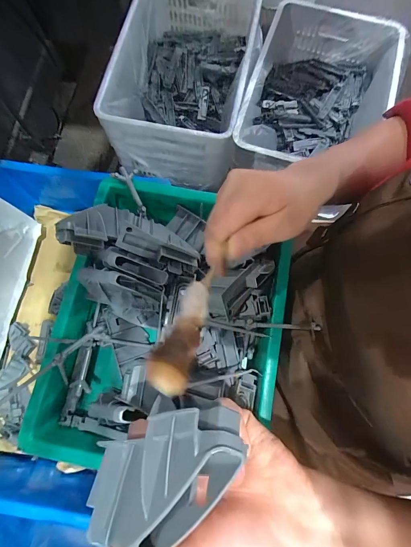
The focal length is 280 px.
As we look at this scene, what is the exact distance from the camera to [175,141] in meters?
0.733

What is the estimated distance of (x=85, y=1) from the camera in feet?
2.423

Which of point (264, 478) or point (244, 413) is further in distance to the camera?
point (244, 413)

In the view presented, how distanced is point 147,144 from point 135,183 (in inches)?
17.56

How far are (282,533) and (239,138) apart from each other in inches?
27.83

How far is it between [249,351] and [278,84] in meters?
0.903

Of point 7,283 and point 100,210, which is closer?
point 100,210

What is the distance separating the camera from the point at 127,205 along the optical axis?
41.8 centimetres

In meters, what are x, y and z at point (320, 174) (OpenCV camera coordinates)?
(0.107, -0.093, 0.263)

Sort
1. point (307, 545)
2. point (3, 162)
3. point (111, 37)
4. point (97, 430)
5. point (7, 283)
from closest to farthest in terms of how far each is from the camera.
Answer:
point (307, 545) → point (97, 430) → point (3, 162) → point (7, 283) → point (111, 37)

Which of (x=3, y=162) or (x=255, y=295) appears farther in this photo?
(x=3, y=162)

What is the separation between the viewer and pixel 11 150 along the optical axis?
799 mm

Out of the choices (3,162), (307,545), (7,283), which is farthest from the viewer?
(7,283)

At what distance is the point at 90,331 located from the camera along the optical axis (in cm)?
35.3

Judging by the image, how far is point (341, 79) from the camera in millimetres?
869

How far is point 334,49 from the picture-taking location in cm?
85.7

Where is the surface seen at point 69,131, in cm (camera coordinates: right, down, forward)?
(-47.0, -49.4, 97.8)

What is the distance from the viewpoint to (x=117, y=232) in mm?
355

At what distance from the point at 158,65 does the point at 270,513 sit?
110.1 centimetres

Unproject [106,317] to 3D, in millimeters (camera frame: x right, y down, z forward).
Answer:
(-135, 60, 384)

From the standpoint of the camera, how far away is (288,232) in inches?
9.12

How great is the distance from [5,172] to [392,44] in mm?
1113

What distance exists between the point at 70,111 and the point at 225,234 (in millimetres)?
1312
